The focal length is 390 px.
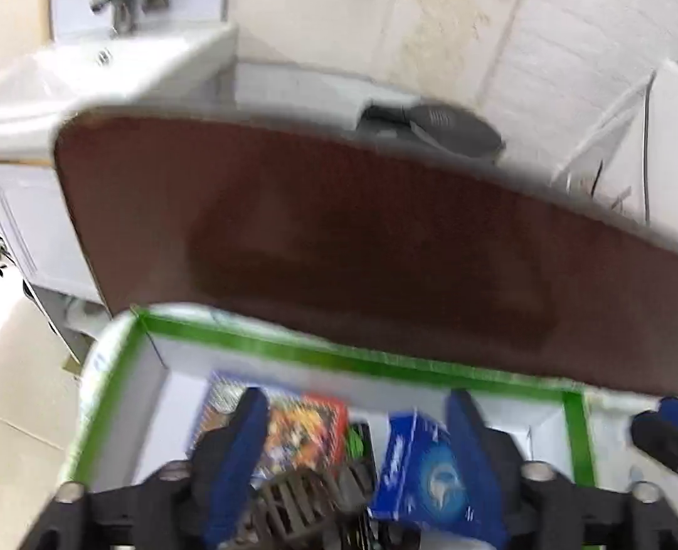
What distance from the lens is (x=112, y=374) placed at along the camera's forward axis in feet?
0.58

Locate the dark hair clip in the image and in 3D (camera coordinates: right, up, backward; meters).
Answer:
(298, 501), at (-0.021, -0.108, -0.161)

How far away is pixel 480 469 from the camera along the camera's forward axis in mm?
79

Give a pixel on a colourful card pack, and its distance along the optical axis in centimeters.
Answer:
(301, 435), 21.3 centimeters

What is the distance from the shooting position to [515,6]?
0.46 meters

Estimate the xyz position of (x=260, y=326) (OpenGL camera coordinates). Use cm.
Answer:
(-4.7, -3.0, -22.7)

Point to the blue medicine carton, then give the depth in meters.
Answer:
(433, 482), 0.164 meters

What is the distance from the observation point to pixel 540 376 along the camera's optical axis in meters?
0.24

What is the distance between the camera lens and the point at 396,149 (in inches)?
5.72

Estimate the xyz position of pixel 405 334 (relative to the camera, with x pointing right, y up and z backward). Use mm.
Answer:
(40, -36, -226)

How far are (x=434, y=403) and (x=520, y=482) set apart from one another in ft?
0.52

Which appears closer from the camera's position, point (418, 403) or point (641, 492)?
point (641, 492)

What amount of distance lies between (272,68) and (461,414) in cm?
64.6

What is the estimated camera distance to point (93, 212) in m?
0.18

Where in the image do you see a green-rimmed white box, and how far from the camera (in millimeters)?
(577, 454), 175 millimeters

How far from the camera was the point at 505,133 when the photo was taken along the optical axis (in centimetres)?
63.2

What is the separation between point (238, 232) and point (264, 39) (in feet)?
1.72

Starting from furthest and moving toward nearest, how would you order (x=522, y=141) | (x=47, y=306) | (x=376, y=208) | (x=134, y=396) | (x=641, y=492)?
(x=47, y=306) > (x=522, y=141) > (x=134, y=396) > (x=376, y=208) > (x=641, y=492)

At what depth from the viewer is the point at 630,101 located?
488 millimetres

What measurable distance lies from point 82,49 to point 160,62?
247 millimetres

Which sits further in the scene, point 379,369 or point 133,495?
point 379,369

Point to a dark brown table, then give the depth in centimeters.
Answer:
(424,254), 18.0 centimeters
